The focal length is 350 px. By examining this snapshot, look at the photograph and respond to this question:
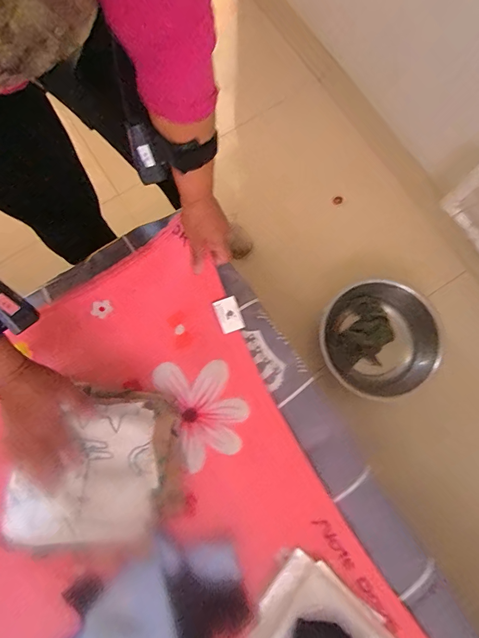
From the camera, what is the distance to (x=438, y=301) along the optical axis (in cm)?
114.2

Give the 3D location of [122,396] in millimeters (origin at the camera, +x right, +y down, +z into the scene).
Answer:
(-167, 111, 497)

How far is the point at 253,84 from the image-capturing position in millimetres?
1270

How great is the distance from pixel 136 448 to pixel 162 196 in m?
0.826

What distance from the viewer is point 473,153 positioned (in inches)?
34.48

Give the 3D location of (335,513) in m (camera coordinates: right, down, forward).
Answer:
(0.134, 0.273, 0.490)

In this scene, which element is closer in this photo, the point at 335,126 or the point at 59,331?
the point at 59,331

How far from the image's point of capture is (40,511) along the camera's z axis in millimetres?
425

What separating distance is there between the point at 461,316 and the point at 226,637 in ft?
3.479

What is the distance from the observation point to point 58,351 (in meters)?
0.525

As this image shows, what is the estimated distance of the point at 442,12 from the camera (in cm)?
83.4

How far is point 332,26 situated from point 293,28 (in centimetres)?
16.4

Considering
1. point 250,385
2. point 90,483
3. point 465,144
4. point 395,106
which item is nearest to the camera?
point 90,483

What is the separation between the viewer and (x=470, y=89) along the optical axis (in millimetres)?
834

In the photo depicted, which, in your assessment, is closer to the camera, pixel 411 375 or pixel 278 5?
pixel 411 375

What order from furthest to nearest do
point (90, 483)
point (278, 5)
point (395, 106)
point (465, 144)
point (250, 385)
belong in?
point (278, 5) → point (395, 106) → point (465, 144) → point (250, 385) → point (90, 483)

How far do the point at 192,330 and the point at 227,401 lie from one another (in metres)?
0.117

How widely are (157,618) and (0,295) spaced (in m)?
0.456

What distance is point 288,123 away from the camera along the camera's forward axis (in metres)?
1.253

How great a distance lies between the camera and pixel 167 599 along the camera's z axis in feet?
1.549

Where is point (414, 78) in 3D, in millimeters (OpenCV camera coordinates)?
(470, -644, 934)

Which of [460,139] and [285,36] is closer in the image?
[460,139]

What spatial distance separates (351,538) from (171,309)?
0.413 metres
